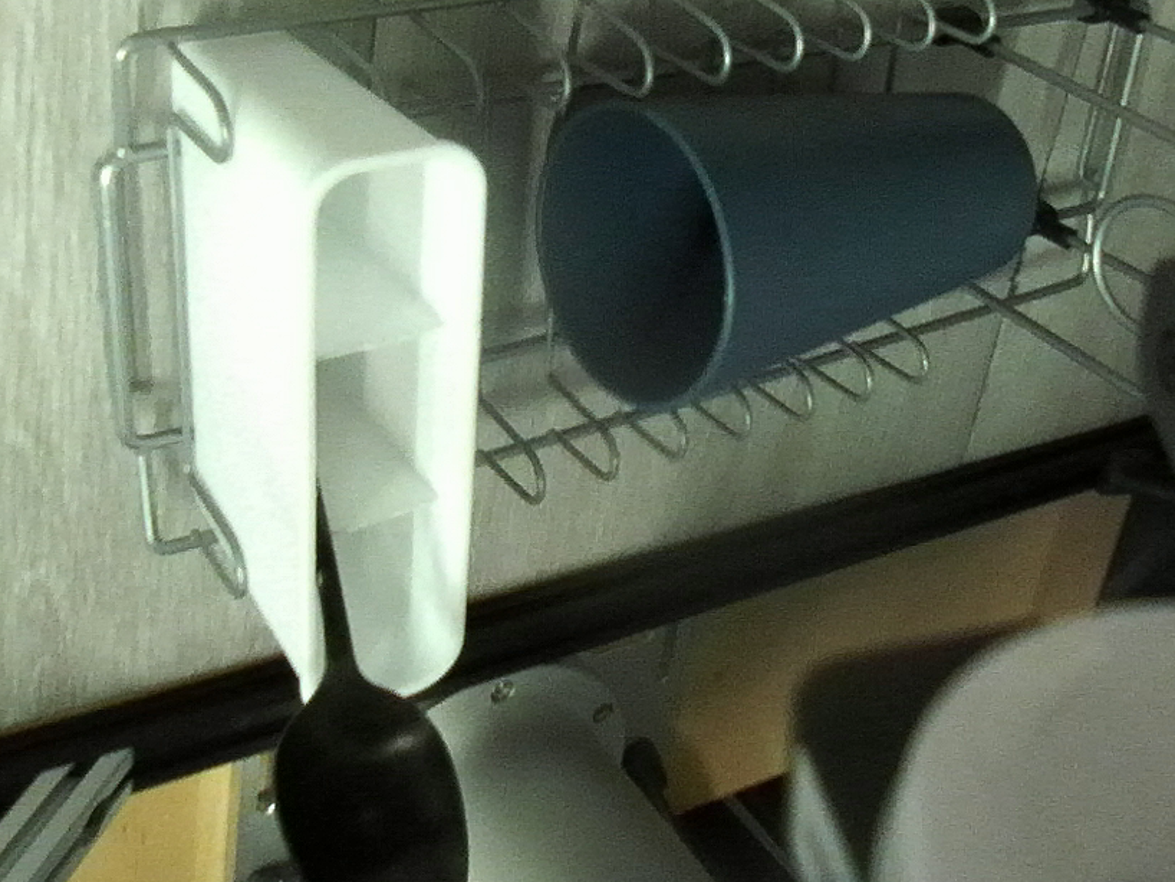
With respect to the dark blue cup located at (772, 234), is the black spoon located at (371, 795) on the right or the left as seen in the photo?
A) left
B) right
A) left

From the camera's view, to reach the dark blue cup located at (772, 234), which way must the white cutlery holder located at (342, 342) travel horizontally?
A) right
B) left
A) right

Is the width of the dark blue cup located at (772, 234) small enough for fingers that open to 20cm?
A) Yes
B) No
A) Yes

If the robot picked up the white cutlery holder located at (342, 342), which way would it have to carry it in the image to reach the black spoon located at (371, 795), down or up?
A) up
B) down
B) down

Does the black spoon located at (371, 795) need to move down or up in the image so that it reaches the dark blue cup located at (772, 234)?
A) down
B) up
B) up

